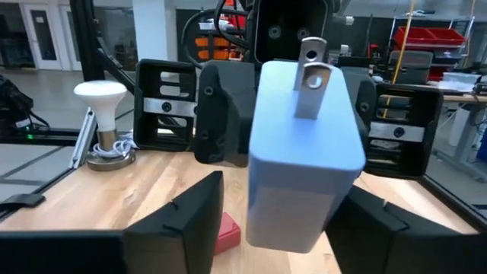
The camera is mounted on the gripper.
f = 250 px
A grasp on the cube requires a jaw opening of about 30 mm.
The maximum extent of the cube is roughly 74 mm.
